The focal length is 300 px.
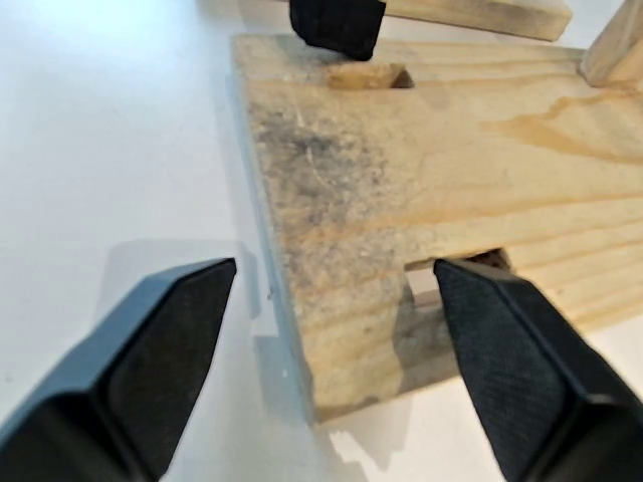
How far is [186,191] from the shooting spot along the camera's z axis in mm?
133

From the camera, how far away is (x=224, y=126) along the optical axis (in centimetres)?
15.3

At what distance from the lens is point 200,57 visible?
17.0 centimetres

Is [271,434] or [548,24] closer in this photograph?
[271,434]

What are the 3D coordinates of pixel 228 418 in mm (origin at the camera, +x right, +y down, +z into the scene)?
(-32, 53, 100)

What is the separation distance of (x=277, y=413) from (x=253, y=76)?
0.134 metres

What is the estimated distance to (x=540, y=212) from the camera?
0.417 feet

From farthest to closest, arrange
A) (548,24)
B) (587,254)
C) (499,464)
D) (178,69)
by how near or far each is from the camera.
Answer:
(548,24), (178,69), (587,254), (499,464)

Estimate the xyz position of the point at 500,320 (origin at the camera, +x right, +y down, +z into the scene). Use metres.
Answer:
(0.038, 0.014, 0.066)

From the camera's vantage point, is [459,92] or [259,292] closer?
[259,292]

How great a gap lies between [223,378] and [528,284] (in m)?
0.096

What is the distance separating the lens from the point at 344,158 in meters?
0.120

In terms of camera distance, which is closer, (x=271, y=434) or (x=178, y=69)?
(x=271, y=434)

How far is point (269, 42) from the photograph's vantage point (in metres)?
0.143

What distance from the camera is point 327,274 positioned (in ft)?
0.322

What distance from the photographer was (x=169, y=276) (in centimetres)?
7.4

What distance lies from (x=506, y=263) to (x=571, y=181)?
64 millimetres

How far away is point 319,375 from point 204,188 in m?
0.096

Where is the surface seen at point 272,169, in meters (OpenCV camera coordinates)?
(-0.019, -0.032, 0.112)

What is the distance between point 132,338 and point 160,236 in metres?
0.077

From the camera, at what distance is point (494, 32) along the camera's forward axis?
0.236 m

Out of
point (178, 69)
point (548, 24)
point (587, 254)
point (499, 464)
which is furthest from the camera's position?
point (548, 24)

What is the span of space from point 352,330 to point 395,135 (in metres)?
0.086
